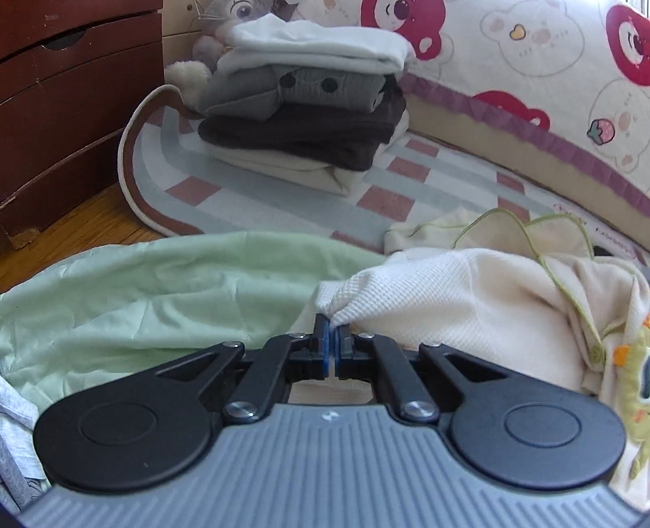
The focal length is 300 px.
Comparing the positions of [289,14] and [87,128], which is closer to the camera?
[87,128]

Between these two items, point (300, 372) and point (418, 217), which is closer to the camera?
point (300, 372)

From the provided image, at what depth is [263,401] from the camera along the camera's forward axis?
63mm

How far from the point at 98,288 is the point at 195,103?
474 millimetres

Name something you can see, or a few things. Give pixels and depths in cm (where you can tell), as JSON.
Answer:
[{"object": "pale green sheet", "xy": [154, 293], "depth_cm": 24.2}, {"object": "bear-print cushion", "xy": [528, 61], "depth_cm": 44.6}, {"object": "cream waffle-knit garment", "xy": [447, 301]}, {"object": "checked mat", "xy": [260, 203], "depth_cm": 39.1}]

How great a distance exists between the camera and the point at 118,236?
318 mm

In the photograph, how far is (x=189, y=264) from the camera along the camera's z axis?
0.25 metres

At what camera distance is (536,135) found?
1.747ft

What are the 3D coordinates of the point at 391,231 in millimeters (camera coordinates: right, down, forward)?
(76, -31, 373)

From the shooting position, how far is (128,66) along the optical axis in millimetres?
326

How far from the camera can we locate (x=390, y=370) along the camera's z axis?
78mm

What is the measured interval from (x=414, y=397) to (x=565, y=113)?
0.73m

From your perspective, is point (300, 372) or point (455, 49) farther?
point (455, 49)

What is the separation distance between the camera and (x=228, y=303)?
0.745 ft

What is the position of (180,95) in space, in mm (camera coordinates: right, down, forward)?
(-280, -302, 466)

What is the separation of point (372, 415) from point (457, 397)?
0.97 inches

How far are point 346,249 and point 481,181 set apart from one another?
40.1cm

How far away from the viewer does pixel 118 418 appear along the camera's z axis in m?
0.05
